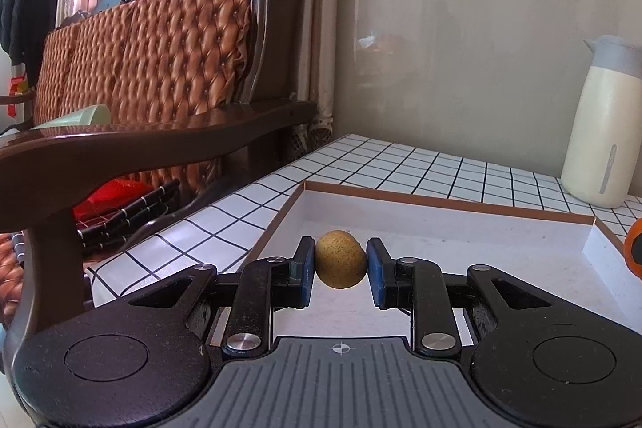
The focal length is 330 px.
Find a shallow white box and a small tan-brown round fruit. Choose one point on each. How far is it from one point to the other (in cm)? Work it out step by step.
Shallow white box: at (448, 240), depth: about 32.2 cm
Small tan-brown round fruit: at (340, 258), depth: about 13.2 cm
Gap across the image: about 11.6 cm
Depth gap = 32.2 - 13.2 = 19.0 cm
Total distance = sqrt(gap across the image^2 + depth gap^2) = sqrt(11.6^2 + 19.0^2) = 22.3 cm
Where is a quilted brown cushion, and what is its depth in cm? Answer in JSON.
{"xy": [155, 54], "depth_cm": 66.1}
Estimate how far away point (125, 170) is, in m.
0.30
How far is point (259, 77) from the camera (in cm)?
57.5
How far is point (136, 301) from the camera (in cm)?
7.0
